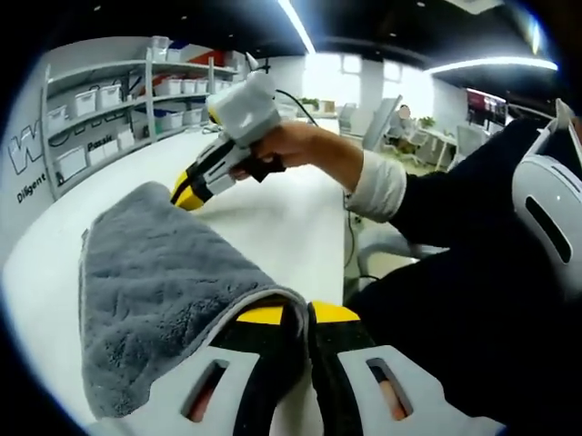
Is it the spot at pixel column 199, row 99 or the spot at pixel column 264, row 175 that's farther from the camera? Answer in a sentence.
Given the spot at pixel column 199, row 99 and the spot at pixel column 264, row 175, the farther one from the lens is the spot at pixel column 199, row 99.
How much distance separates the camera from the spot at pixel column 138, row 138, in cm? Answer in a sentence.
In this image, the depth of the spot at pixel column 138, row 138 is roughly 208 cm.
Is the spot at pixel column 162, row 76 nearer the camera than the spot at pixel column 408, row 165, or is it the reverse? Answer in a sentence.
Between the spot at pixel column 162, row 76 and the spot at pixel column 408, row 165, the one that comes first in depth is the spot at pixel column 162, row 76.
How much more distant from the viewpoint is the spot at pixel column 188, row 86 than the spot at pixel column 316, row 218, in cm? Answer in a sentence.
Subtracting the depth of the spot at pixel column 316, row 218 from that of the spot at pixel column 188, row 86 gives 207 cm.
